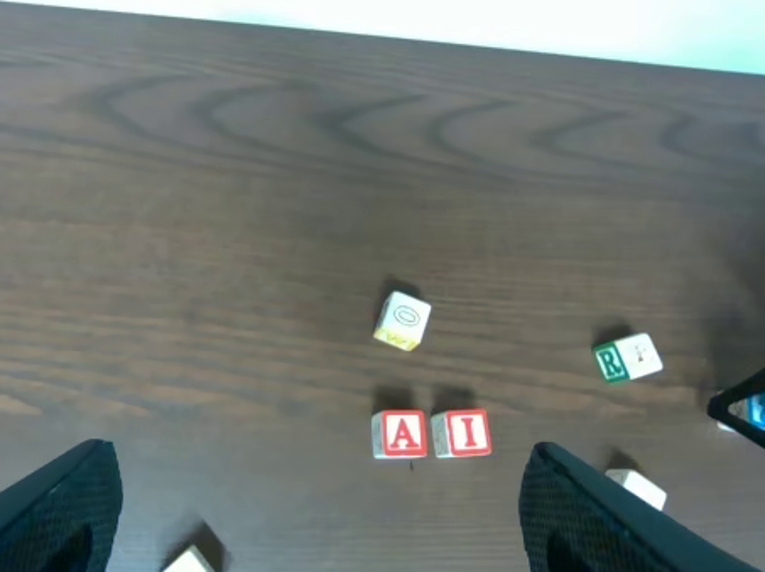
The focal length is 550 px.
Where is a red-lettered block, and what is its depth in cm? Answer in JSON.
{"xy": [401, 442], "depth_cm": 36.3}
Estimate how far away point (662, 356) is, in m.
0.446
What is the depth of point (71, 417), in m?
0.368
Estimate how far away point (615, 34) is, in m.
0.529
